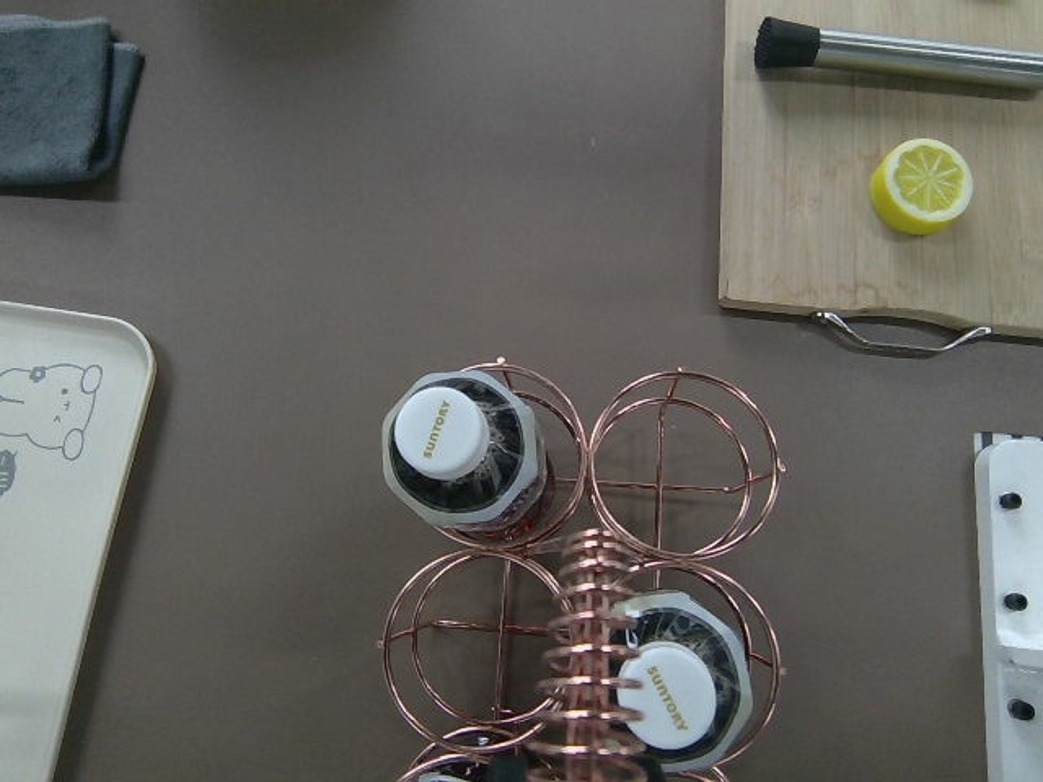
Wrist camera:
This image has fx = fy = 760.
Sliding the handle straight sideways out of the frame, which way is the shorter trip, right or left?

Right.

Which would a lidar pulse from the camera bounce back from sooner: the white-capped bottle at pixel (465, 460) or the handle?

The white-capped bottle.

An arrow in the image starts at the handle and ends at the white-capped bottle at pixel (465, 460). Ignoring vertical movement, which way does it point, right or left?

Left.

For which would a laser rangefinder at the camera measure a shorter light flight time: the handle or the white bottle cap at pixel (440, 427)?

The white bottle cap.

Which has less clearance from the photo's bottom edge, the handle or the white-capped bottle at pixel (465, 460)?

The white-capped bottle.

